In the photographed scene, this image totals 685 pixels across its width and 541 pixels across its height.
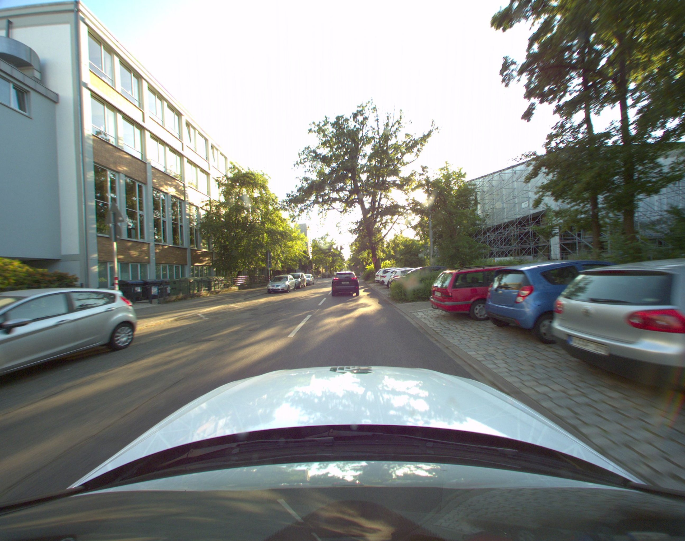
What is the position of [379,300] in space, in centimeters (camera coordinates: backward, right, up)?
(-1365, 174, -165)

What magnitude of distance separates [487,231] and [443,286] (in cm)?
3972

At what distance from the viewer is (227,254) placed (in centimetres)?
2621

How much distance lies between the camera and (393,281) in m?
14.5

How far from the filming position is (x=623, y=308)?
9.46 feet

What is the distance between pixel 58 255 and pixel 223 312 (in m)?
12.1

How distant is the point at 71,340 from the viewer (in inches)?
189

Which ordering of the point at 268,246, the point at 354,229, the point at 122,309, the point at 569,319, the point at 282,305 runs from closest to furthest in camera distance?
the point at 569,319 < the point at 122,309 < the point at 282,305 < the point at 268,246 < the point at 354,229

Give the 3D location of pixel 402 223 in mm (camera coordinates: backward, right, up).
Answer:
(-32549, 6995, 5679)

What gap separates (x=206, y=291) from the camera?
798 inches

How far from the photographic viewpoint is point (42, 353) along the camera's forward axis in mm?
4303

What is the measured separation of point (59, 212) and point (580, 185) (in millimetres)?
24519

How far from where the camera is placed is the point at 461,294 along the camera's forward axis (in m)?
7.24

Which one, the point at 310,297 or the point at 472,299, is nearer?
the point at 472,299

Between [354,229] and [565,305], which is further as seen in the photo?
[354,229]

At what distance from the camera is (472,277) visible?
7.54m

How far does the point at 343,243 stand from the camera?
102 ft

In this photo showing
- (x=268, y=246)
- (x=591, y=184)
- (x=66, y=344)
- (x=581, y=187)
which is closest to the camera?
(x=66, y=344)

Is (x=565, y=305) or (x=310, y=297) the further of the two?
(x=310, y=297)

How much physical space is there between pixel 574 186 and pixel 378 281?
18999 mm

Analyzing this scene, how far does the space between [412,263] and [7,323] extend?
95.5ft

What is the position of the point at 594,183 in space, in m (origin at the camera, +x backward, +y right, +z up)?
(-7.18, 6.92, 2.36)

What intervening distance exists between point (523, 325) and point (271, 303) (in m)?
11.8
